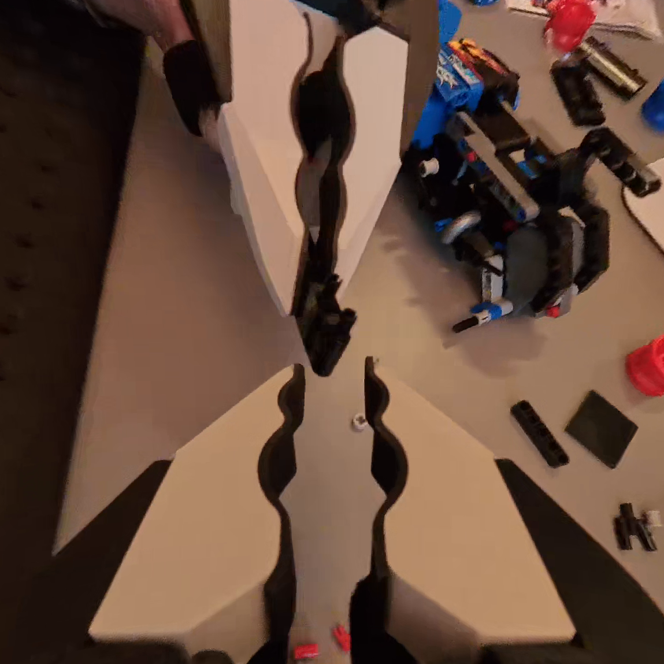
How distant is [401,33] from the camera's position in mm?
186

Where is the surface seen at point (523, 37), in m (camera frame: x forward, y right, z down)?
(0.407, 0.149, -0.217)

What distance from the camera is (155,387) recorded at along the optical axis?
0.218m

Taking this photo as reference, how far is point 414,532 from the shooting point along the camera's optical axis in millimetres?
73

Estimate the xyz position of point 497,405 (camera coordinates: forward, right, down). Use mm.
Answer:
(245, 89, 43)

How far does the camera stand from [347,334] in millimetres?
146

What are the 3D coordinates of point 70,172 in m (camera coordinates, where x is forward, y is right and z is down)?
(0.245, -0.127, -0.072)

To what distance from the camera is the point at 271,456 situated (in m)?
0.093

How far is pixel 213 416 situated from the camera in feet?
0.708

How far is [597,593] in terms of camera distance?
0.204 ft

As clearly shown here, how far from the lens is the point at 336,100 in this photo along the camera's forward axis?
17.8cm

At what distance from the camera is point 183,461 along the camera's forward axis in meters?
0.090
